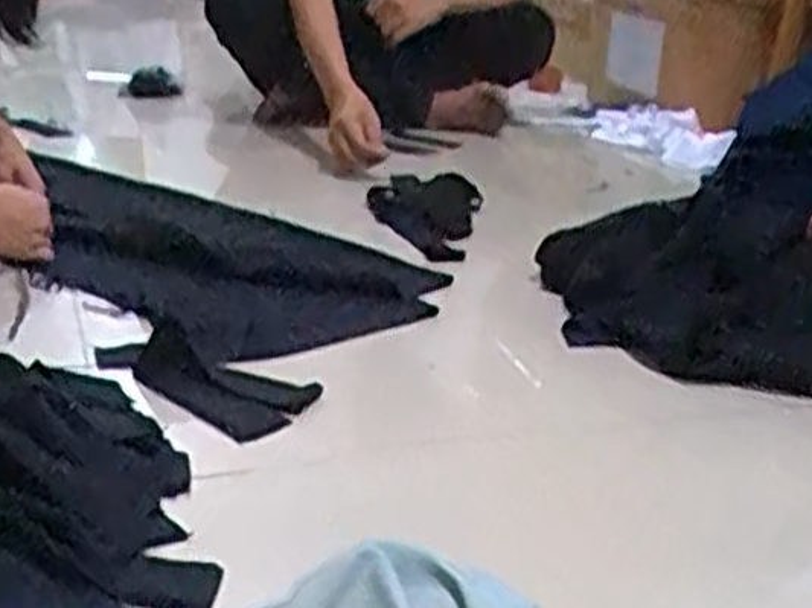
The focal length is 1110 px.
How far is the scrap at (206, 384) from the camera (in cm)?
98.5
